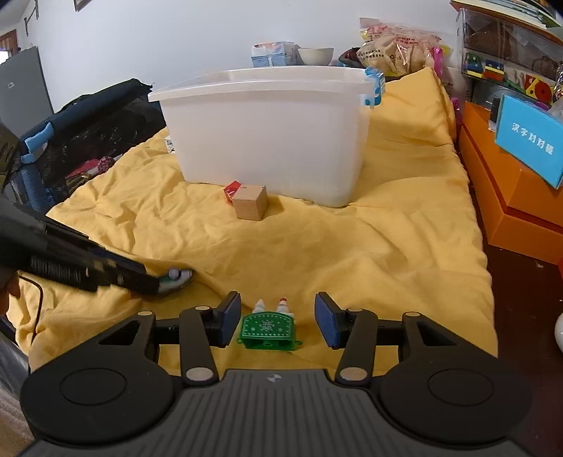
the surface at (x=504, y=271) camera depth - 20.4 centimeters
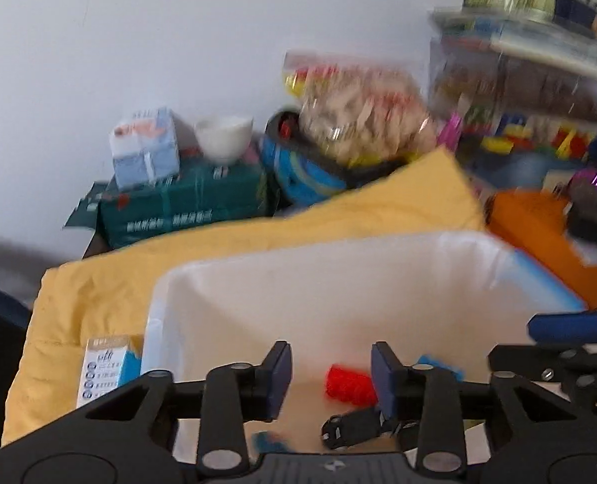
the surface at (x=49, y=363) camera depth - 30.5 centimeters
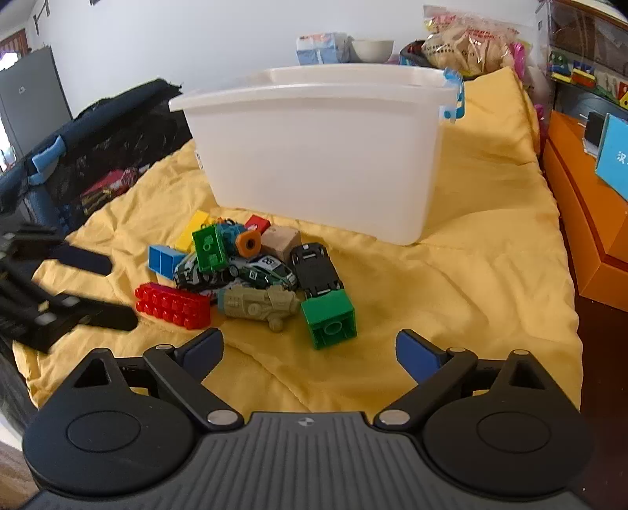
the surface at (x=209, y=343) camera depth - 10.6 centimeters
